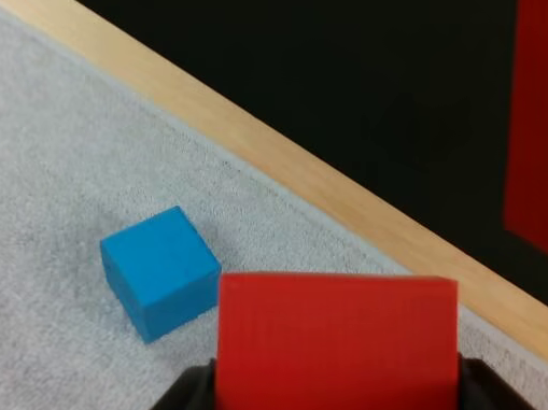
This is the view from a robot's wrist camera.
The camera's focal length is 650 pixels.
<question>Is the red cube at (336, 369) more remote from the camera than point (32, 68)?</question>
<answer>No</answer>
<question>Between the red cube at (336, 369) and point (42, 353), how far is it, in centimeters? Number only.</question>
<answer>23.5</answer>
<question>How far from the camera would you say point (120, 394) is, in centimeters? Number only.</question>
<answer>29.7</answer>
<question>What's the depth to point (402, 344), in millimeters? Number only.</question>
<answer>103</answer>
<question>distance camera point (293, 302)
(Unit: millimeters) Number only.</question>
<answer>104</answer>
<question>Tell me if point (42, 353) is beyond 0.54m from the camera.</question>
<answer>No</answer>
